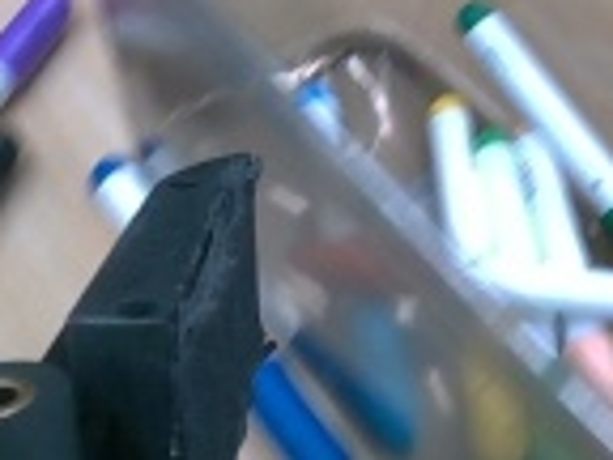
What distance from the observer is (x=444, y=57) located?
365 millimetres

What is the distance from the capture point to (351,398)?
10.75 inches

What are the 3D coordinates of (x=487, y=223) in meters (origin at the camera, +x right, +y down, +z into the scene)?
(0.060, -0.002, 0.302)

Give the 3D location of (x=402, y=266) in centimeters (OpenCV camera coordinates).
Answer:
(1.8, 0.6, 17.2)

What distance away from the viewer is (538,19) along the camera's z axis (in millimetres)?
334

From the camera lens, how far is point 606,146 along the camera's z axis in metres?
0.34

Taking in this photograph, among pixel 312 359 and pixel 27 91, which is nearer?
pixel 312 359

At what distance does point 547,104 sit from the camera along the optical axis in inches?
12.51

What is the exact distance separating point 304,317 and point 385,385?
3.2 centimetres

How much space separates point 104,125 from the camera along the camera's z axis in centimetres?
33.2

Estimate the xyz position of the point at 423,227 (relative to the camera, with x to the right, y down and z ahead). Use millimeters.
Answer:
(22, -1, 171)

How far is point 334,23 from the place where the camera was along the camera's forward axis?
0.37 metres

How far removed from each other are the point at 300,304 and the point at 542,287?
0.08 meters

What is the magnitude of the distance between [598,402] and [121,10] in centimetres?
16.2

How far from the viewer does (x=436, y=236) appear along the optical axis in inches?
6.74

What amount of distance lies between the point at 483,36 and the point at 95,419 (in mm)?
276

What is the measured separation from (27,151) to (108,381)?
26.6cm

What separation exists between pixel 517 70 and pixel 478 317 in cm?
18.1

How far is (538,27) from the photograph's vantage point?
1.101 feet
